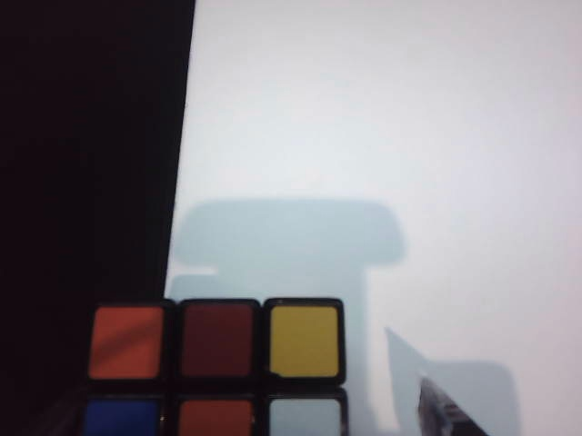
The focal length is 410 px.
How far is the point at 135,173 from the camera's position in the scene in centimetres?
16.1

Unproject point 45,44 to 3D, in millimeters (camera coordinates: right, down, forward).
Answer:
(-106, -72, 174)

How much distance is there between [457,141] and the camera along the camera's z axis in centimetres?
17.3

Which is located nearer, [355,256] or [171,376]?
[171,376]

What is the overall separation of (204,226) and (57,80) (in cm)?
8.7

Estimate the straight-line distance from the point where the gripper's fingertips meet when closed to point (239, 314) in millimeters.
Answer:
15

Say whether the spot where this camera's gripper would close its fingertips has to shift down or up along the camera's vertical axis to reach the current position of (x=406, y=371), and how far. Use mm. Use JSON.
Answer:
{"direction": "down", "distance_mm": 19}

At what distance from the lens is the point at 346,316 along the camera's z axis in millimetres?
153

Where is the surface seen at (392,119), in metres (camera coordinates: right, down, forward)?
(0.041, -0.041, 0.175)

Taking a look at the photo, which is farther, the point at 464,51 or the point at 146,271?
the point at 464,51

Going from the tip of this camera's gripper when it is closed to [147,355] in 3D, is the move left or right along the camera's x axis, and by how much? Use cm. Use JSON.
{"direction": "left", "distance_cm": 2.4}

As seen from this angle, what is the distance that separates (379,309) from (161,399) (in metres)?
0.088

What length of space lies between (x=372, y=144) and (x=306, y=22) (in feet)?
0.211

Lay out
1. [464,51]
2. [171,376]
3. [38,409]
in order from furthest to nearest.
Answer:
1. [464,51]
2. [38,409]
3. [171,376]

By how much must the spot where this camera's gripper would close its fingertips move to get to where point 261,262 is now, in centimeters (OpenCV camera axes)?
(-0.4, -2.0, 6.1)

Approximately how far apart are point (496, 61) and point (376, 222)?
9.3 centimetres

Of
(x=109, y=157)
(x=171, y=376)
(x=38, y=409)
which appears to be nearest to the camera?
(x=171, y=376)

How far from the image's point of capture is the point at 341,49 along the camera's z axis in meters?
0.182

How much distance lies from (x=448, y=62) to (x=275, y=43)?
0.077m

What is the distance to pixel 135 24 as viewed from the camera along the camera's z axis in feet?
0.586

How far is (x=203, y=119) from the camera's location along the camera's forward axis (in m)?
0.171

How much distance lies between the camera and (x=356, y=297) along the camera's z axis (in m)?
0.155

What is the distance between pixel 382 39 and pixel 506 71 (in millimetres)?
56

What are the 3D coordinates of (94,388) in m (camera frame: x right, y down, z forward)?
(-0.044, 0.037, 0.090)

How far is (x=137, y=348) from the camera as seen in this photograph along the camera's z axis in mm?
93

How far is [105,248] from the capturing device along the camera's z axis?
0.504ft
